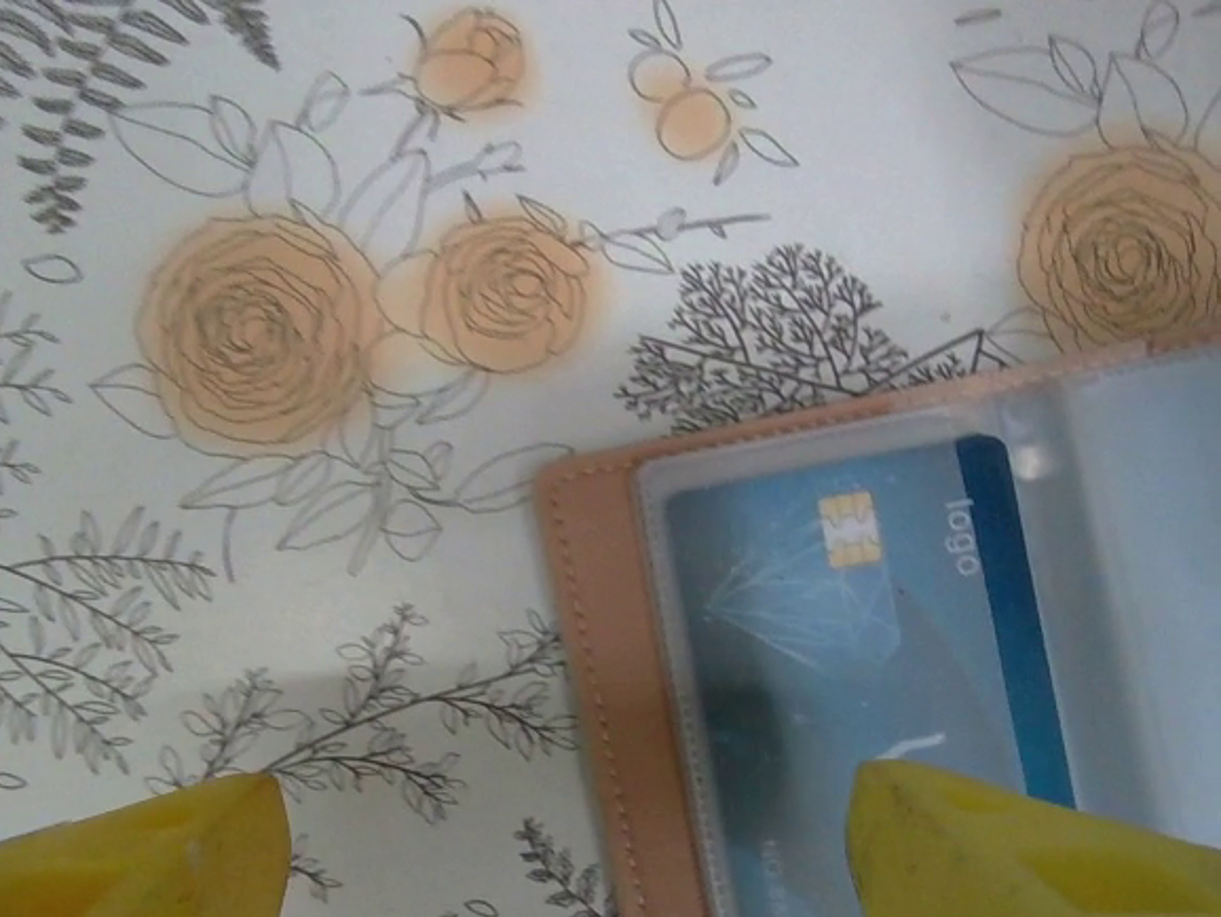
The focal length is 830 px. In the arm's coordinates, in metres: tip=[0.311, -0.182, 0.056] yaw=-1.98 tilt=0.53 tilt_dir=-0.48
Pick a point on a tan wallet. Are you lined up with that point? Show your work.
Tan wallet: at (590, 501)
Going straight down, the gripper lands at: (557, 738)
Gap right in the image ≈ 0.006 m
Gap up in the image ≈ 0.039 m
Image right, in the arm's axes = (cos(yaw), sin(yaw)) = (cos(-1.98), sin(-1.98)) = (-0.398, -0.917)
Image up, in the arm's axes = (-sin(yaw), cos(yaw)) = (0.917, -0.398)
Move = gap right × image right + gap up × image up = 0.006 × (-0.398, -0.917) + 0.039 × (0.917, -0.398) = (0.033, -0.021) m
Target = tip + move = (0.311, -0.182) + (0.033, -0.021) = (0.344, -0.203) m
Distance to move = √(0.033² + (-0.021)²) = 0.039 m
Lined up (within 0.02 m)? 0.039 ≥ 0.02, so no
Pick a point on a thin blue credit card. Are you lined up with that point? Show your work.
Thin blue credit card: at (856, 592)
Going straight down, the gripper lands at: (557, 738)
Gap right in the image ≈ 0.047 m
Gap up in the image ≈ 0.023 m
Image right, in the arm's axes = (cos(yaw), sin(yaw)) = (cos(-1.98), sin(-1.98)) = (-0.398, -0.917)
Image up, in the arm's axes = (-sin(yaw), cos(yaw)) = (0.917, -0.398)
Move = gap right × image right + gap up × image up = 0.047 × (-0.398, -0.917) + 0.023 × (0.917, -0.398) = (0.002, -0.052) m
Target = tip + move = (0.311, -0.182) + (0.002, -0.052) = (0.313, -0.234) m
Distance to move = √(0.002² + (-0.052)²) = 0.052 m
Lined up (within 0.02 m)? 0.052 ≥ 0.02, so no
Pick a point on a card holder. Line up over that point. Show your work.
Card holder: at (1116, 487)
Going straight down, the gripper lands at: (557, 738)
Gap right in the image ≈ 0.087 m
Gap up in the image ≈ 0.038 m
Image right, in the arm's axes = (cos(yaw), sin(yaw)) = (cos(-1.98), sin(-1.98)) = (-0.398, -0.917)
Image up, in the arm's axes = (-sin(yaw), cos(yaw)) = (0.917, -0.398)
Move = gap right × image right + gap up × image up = 0.087 × (-0.398, -0.917) + 0.038 × (0.917, -0.398) = (0.000, -0.095) m
Target = tip + move = (0.311, -0.182) + (0.000, -0.095) = (0.311, -0.277) m
Distance to move = √(0.000² + (-0.095)²) = 0.095 m
Lined up already (within 0.02 m)? 0.095 ≥ 0.02, so no
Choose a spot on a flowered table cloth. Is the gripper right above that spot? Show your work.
Flowered table cloth: at (252, 286)
Going straight down, the gripper lands at: (557, 738)
Gap right in the image ≈ -0.049 m
Gap up in the image ≈ 0.076 m
Image right, in the arm's axes = (cos(yaw), sin(yaw)) = (cos(-1.98), sin(-1.98)) = (-0.398, -0.917)
Image up, in the arm's axes = (-sin(yaw), cos(yaw)) = (0.917, -0.398)
Move = gap right × image right + gap up × image up = -0.049 × (-0.398, -0.917) + 0.076 × (0.917, -0.398) = (0.089, 0.015) m
Target = tip + move = (0.311, -0.182) + (0.089, 0.015) = (0.400, -0.167) m
Distance to move = √(0.089² + 0.015²) = 0.090 m
Lined up (within 0.02 m)? 0.090 ≥ 0.02, so no
